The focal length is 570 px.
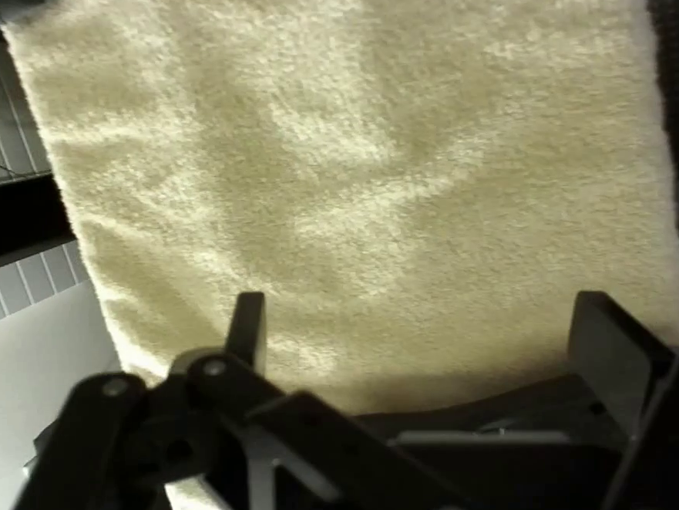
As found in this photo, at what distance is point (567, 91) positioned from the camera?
26.6 cm

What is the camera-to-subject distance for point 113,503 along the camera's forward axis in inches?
3.20

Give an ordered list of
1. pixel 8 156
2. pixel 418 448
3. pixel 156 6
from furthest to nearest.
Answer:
pixel 8 156
pixel 156 6
pixel 418 448

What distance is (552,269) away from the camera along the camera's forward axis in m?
0.289

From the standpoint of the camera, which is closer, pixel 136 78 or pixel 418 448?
pixel 418 448

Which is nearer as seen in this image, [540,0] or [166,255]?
[540,0]

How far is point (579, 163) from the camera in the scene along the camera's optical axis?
271 mm

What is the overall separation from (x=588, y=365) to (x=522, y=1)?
18.1 centimetres

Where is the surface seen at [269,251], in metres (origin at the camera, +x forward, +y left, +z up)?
(0.340, 0.043, 0.002)

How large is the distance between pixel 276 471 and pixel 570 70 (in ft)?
0.779

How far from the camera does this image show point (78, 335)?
1485 mm

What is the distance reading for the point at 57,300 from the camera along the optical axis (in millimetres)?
1430

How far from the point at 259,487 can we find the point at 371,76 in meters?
0.236

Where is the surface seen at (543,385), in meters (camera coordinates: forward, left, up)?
(0.295, -0.104, -0.067)

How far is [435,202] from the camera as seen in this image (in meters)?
0.298

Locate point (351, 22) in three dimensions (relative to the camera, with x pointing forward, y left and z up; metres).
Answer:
(0.287, -0.006, 0.117)

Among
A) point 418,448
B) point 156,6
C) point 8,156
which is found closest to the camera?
point 418,448

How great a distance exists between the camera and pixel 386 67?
0.288 meters

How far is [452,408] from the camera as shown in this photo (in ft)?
1.029

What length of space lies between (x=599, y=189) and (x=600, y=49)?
0.205ft

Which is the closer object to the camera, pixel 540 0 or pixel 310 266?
pixel 540 0

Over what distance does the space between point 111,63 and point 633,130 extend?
11.18 inches

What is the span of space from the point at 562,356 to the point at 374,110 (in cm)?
16.0
